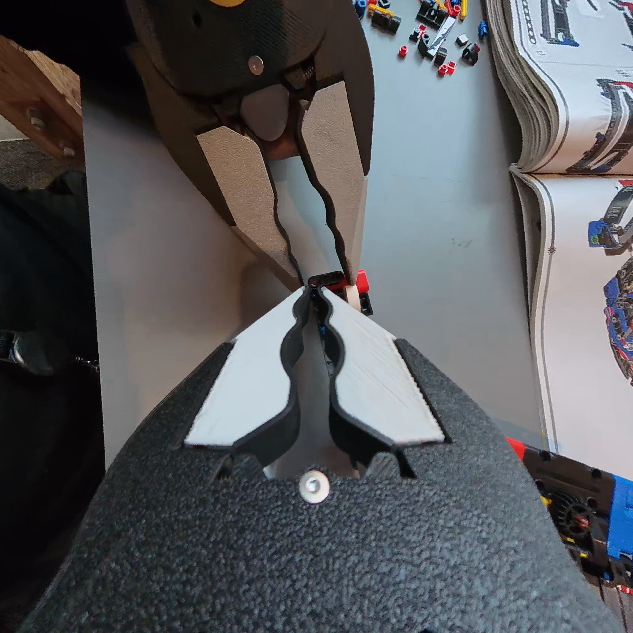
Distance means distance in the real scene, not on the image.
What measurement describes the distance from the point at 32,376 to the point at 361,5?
378 millimetres

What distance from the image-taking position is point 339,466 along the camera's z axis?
184 millimetres

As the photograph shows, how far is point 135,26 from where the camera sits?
96 mm

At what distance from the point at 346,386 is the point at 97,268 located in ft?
0.66

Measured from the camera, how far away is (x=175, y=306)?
18.8cm

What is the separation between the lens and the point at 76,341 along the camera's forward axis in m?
0.19

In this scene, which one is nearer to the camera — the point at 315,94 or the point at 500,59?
the point at 315,94

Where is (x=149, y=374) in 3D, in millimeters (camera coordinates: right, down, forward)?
(-113, 39, 180)

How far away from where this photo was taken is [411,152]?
223 millimetres

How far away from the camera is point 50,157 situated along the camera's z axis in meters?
0.87

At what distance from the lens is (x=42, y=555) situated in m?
0.21

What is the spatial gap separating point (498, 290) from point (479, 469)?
0.20 m

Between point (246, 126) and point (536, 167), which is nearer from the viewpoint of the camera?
point (246, 126)

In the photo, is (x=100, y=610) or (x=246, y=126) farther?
(x=246, y=126)

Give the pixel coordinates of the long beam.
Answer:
(322,325)

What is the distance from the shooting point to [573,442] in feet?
0.66

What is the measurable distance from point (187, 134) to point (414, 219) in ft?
0.55

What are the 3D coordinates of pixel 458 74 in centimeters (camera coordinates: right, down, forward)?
(12.7, -21.7, 23.8)

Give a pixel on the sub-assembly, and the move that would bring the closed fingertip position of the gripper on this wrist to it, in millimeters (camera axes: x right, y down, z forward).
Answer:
(325, 277), offset (6, -12, 20)
